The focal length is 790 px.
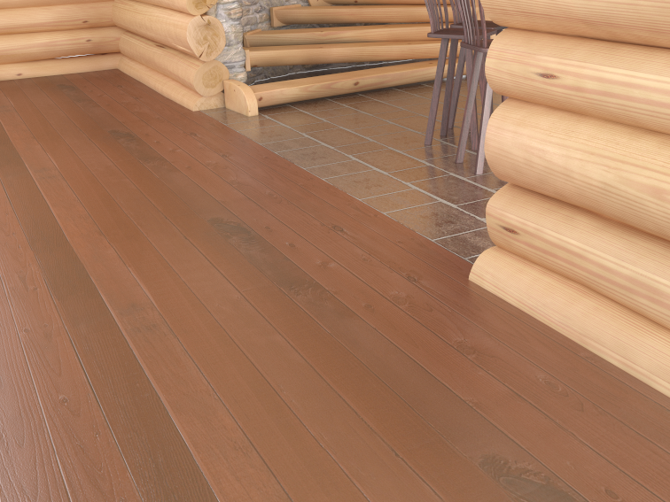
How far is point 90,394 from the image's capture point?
2993 millimetres

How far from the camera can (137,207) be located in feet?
16.3

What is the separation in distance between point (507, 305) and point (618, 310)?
552 mm

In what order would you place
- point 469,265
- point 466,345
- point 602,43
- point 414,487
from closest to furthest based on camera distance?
1. point 414,487
2. point 602,43
3. point 466,345
4. point 469,265

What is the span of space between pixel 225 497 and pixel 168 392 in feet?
2.18

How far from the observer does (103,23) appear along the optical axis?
9840 millimetres

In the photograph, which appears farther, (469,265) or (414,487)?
(469,265)

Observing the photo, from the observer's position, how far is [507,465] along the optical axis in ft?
8.25

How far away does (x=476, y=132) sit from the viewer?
5897 mm

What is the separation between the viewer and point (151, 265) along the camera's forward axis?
4.12 m

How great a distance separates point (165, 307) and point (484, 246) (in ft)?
5.56

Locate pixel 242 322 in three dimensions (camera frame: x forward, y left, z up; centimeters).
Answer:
(348, 41, -32)

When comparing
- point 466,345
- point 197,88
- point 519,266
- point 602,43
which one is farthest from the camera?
point 197,88

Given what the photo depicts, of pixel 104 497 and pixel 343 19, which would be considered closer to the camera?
pixel 104 497

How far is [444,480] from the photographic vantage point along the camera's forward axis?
2.46 metres

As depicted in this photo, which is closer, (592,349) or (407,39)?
(592,349)

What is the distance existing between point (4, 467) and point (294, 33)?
6.55 meters

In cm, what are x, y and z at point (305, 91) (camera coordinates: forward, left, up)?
(758, 29, 154)

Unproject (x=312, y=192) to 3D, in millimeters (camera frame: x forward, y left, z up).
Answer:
(5136, 147, 383)

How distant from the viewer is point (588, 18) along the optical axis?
2.91 m

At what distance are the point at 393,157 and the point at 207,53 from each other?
8.15ft

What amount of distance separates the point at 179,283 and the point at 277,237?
0.73 meters

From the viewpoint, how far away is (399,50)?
27.3 feet
